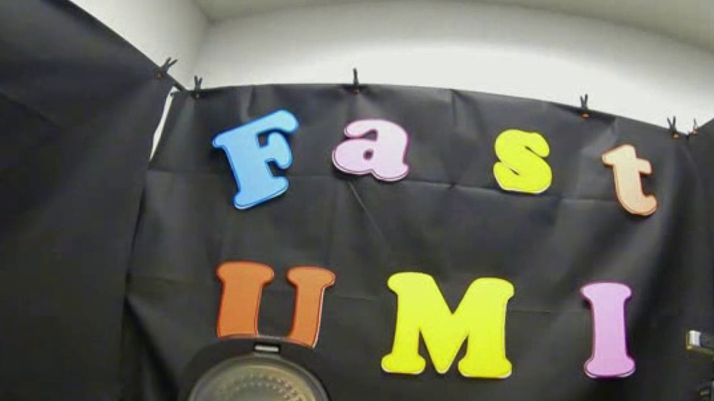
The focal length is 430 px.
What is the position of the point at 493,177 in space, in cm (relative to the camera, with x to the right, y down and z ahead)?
(42.1, -9.8, 127.9)

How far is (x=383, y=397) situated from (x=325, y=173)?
30.48 inches

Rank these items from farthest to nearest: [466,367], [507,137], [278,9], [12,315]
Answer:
[278,9] > [507,137] > [466,367] > [12,315]

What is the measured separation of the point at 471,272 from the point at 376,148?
1.746ft

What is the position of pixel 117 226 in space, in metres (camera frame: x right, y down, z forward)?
(-0.702, 0.049, 1.118)

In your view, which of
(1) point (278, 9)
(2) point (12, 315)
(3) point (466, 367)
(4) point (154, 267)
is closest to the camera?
(2) point (12, 315)

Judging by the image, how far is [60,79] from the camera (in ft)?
3.095

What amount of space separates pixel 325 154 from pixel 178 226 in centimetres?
52.5

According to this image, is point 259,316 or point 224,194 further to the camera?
point 224,194

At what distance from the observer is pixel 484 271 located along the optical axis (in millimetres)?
1128

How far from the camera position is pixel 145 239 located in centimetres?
119.7

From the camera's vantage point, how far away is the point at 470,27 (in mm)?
2070

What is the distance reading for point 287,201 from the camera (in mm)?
1286

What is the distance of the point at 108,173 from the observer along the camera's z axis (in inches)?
43.98

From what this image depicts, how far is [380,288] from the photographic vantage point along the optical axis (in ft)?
3.691

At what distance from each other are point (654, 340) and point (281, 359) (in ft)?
3.520

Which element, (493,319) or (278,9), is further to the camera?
(278,9)

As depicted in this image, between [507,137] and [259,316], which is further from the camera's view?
[507,137]

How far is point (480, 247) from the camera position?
3.816 ft

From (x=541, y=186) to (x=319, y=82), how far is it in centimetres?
88.9

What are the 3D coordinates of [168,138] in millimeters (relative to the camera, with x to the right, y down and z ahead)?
(-651, -282, 1396)

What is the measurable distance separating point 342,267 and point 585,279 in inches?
27.95

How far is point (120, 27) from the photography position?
1.698 meters
